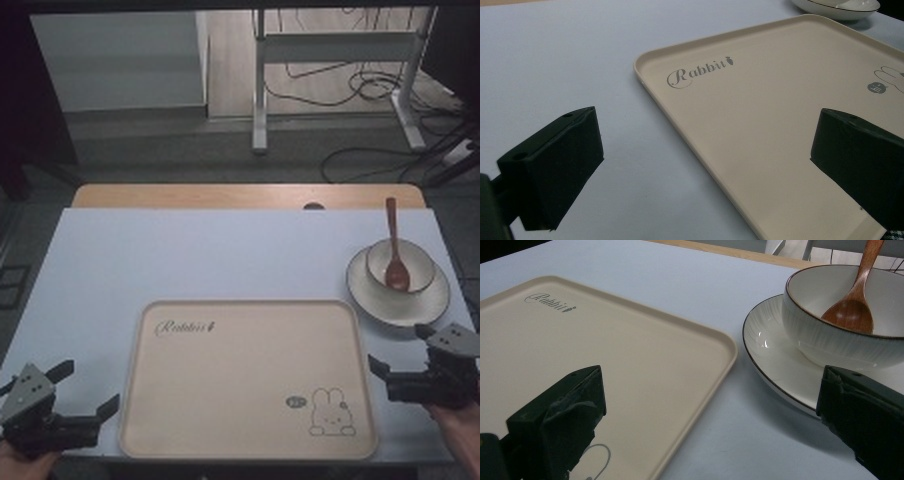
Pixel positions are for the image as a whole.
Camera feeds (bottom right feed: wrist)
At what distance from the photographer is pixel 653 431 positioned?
0.178m

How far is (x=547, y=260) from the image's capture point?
1.496 ft

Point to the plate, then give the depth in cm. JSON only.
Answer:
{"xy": [770, 364], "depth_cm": 21.5}

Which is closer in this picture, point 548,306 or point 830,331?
point 830,331

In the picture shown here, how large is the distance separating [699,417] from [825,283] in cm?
18.9

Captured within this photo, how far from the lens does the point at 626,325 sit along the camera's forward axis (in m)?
0.281

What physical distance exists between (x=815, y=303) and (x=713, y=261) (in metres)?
0.242

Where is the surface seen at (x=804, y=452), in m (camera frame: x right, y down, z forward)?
(0.085, 0.070, 0.163)

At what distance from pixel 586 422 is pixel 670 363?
0.159 meters

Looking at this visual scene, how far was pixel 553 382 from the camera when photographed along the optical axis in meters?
0.220

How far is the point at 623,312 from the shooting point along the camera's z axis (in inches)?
11.91

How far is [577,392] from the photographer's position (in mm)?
69

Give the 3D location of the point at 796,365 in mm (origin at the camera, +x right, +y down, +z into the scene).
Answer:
(104, 6, 215)

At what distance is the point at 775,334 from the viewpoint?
9.50 inches

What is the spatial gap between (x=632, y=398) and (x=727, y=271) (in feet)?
0.956

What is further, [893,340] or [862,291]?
[862,291]

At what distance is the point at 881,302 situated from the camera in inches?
7.98

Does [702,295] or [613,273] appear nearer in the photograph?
[702,295]
